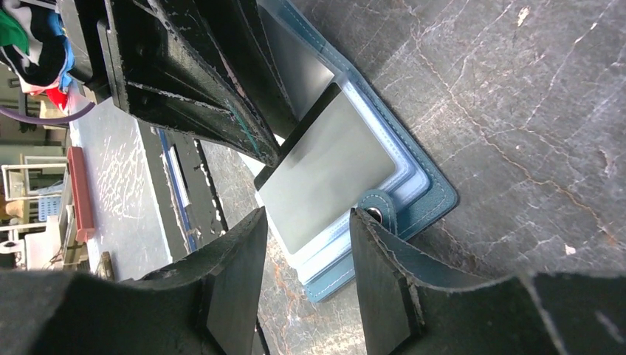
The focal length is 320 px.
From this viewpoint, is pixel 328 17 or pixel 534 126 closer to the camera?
pixel 534 126

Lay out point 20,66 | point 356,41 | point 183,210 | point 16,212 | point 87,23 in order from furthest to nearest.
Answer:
point 16,212
point 20,66
point 183,210
point 356,41
point 87,23

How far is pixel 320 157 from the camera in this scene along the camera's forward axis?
0.546 ft

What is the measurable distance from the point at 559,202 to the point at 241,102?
0.129m

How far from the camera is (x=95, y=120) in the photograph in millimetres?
586

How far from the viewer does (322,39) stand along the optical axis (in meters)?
0.167

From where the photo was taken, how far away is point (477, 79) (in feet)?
0.394

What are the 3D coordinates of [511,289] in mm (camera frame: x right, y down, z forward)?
(22, 12, 35)

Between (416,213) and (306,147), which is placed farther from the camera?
(306,147)

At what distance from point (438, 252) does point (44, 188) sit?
202.94 inches

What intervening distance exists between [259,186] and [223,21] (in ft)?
0.304

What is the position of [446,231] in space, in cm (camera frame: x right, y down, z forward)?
(5.6, 2.2, 13.0)

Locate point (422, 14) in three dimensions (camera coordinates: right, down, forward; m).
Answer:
(0.047, -0.069, 0.134)

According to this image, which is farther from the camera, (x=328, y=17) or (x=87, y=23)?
(x=328, y=17)

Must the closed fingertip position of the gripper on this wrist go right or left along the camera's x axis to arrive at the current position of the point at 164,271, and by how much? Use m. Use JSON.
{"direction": "left", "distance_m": 0.034}

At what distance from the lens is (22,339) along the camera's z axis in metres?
0.030

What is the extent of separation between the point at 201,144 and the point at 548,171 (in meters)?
0.255

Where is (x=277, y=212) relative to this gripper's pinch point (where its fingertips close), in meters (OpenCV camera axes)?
(-0.018, 0.003, 0.039)

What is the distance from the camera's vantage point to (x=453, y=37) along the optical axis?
126 millimetres

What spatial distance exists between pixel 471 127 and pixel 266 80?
0.103 m

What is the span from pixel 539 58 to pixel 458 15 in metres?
0.035

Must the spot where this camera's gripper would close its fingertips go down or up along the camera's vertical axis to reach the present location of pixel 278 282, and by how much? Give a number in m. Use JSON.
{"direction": "down", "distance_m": 0.053}

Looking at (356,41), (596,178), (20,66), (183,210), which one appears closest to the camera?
(596,178)

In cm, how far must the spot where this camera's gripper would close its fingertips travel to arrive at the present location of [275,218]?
4.6

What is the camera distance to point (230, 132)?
165 millimetres

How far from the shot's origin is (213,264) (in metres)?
0.082

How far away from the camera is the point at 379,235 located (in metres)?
0.105
